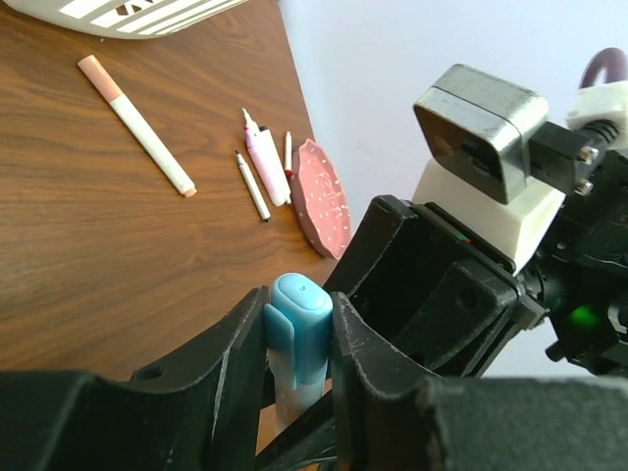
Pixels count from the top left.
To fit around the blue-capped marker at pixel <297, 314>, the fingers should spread 2.1 cm.
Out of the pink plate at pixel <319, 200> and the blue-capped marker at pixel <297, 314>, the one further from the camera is the pink plate.
